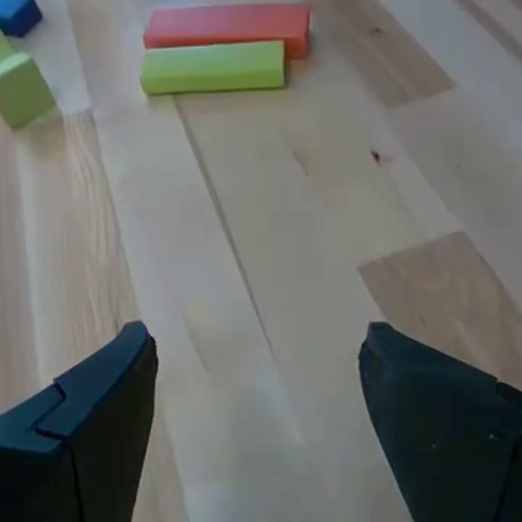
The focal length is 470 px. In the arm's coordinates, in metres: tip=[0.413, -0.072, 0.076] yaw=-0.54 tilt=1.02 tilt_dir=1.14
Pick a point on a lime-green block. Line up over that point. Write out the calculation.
Lime-green block: at (232, 65)
Going straight down, the gripper lands at: (277, 432)
Offset right in the image ≈ -0.006 m
Offset up in the image ≈ 0.176 m
Image right, in the arm's axes = (cos(yaw), sin(yaw)) = (cos(-0.54), sin(-0.54)) = (0.858, -0.514)
Image up, in the arm's axes = (-sin(yaw), cos(yaw)) = (0.514, 0.858)
Move = offset right × image right + offset up × image up = -0.006 × (0.858, -0.514) + 0.176 × (0.514, 0.858) = (0.085, 0.154) m
Goal = tip + move = (0.413, -0.072) + (0.085, 0.154) = (0.498, 0.082) m
Length of the move = √(0.085² + 0.154²) = 0.176 m
Already lined up (within 0.02 m)? 0.176 ≥ 0.02, so no
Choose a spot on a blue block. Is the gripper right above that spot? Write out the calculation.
Blue block: at (13, 23)
Going straight down, the gripper lands at: (277, 432)
Offset right in the image ≈ -0.143 m
Offset up in the image ≈ 0.250 m
Image right, in the arm's axes = (cos(yaw), sin(yaw)) = (cos(-0.54), sin(-0.54)) = (0.858, -0.514)
Image up, in the arm's axes = (-sin(yaw), cos(yaw)) = (0.514, 0.858)
Move = offset right × image right + offset up × image up = -0.143 × (0.858, -0.514) + 0.250 × (0.514, 0.858) = (0.006, 0.288) m
Goal = tip + move = (0.413, -0.072) + (0.006, 0.288) = (0.419, 0.216) m
Length of the move = √(0.006² + 0.288²) = 0.288 m
Lined up (within 0.02 m)? 0.288 ≥ 0.02, so no
